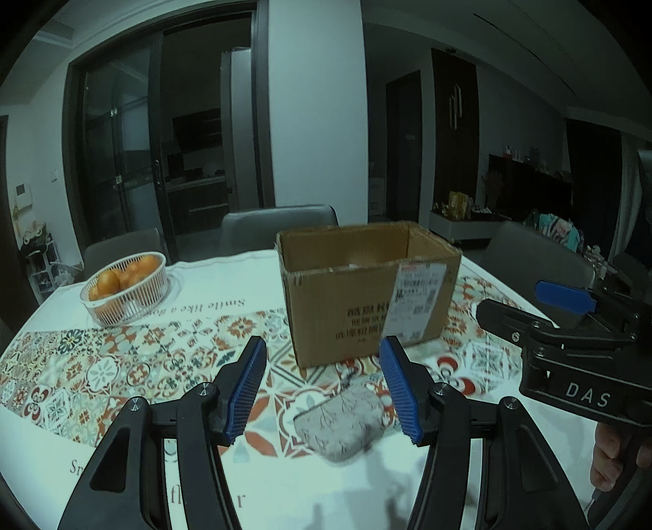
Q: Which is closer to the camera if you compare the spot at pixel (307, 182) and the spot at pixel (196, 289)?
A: The spot at pixel (196, 289).
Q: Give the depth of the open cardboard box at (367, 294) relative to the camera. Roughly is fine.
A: 29 cm.
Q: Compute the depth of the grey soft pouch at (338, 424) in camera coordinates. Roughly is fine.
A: 23 cm.
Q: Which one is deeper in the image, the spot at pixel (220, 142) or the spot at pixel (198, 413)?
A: The spot at pixel (220, 142).
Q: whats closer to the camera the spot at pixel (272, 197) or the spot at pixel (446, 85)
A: The spot at pixel (272, 197).
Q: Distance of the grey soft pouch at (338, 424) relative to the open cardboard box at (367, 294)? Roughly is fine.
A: 15 cm.
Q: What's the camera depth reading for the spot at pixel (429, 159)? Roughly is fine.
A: 236 cm.
